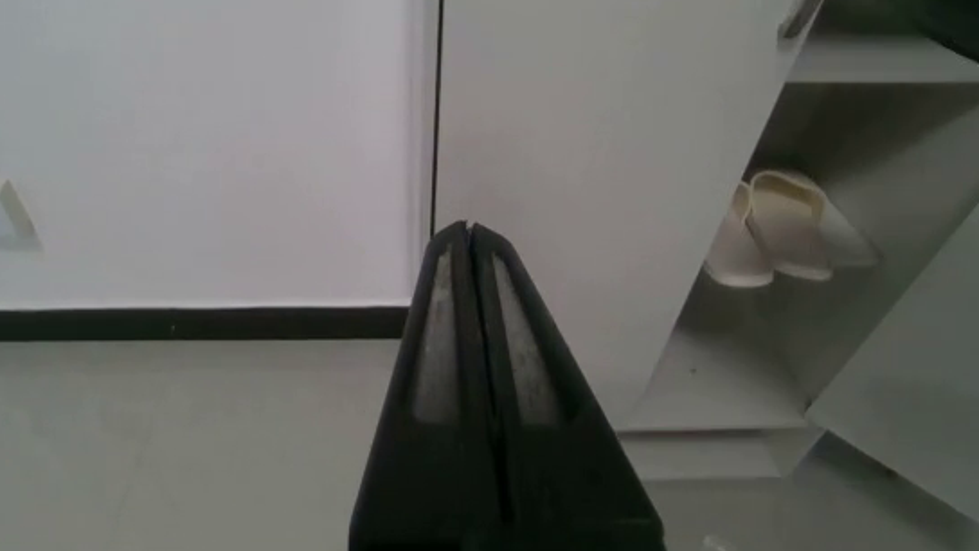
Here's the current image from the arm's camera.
**If a lamp at the camera lit two equally pale objects, which would get less light, the white slipper or the metal handle?**
The white slipper

**Which half of the frame is the worse place to drop a tool that must not touch the white slipper, right or left?**
Right

**If an object at the centre and the metal handle were listed from right to left, would the metal handle be listed before or after the centre object?**
Before

